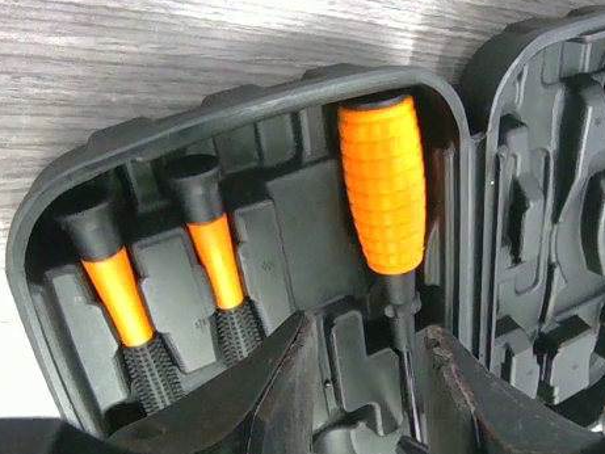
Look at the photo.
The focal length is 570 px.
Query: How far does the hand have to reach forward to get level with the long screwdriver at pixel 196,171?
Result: The along-axis distance from the fingertips to the long screwdriver at pixel 196,171 works out to 1.5 inches.
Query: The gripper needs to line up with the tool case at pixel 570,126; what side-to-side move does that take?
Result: Measured left/right from the fingertips, the tool case sits 3.4 inches right.
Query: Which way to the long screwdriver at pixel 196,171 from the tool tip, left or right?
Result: The side of the gripper that the long screwdriver at pixel 196,171 is on is the left.
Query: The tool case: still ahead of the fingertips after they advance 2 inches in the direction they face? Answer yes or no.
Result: Yes
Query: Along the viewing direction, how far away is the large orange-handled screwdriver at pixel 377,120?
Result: The z-distance from the camera to the large orange-handled screwdriver at pixel 377,120 is 6.9 inches.
